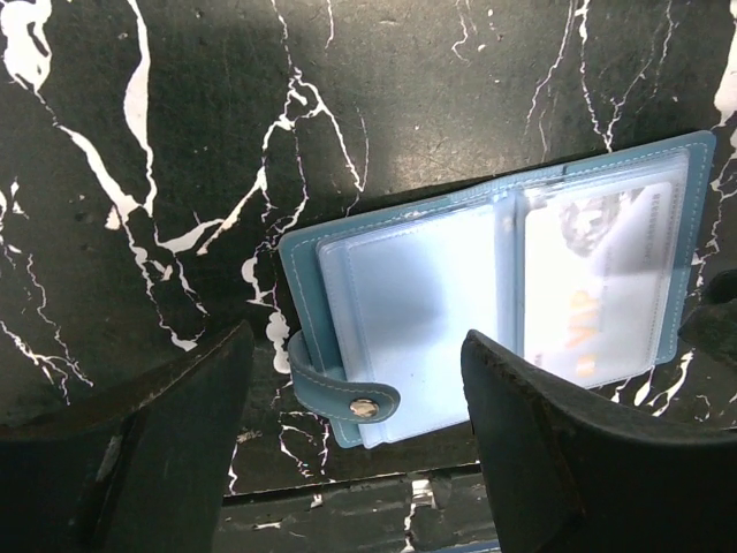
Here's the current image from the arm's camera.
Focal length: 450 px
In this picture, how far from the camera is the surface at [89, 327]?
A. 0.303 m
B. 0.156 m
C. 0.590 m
B.
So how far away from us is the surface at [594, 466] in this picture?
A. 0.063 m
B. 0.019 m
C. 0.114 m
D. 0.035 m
A.
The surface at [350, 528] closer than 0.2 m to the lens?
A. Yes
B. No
B.
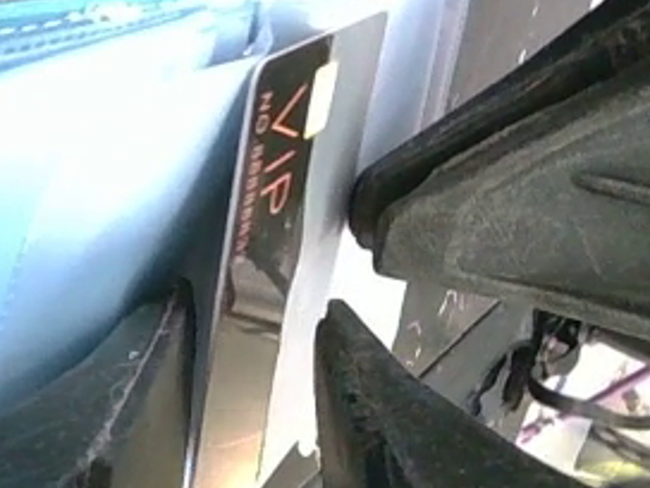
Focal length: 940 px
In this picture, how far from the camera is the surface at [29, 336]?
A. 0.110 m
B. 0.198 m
A.
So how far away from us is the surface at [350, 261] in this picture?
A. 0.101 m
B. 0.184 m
B.
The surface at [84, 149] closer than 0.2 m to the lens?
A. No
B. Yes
B.
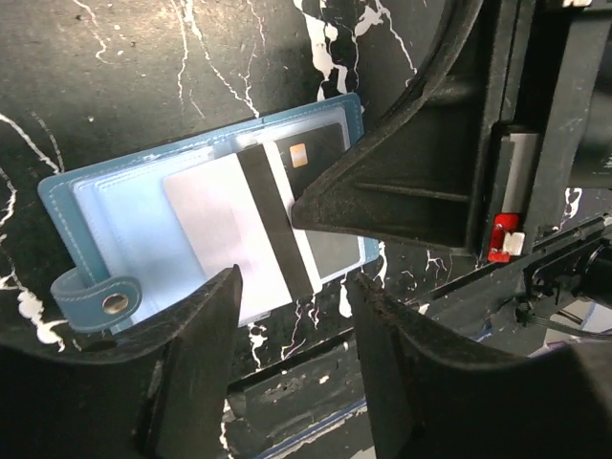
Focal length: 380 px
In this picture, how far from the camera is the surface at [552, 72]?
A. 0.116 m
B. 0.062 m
A.
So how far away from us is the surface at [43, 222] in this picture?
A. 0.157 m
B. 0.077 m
A.
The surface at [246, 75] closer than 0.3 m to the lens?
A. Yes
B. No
A.
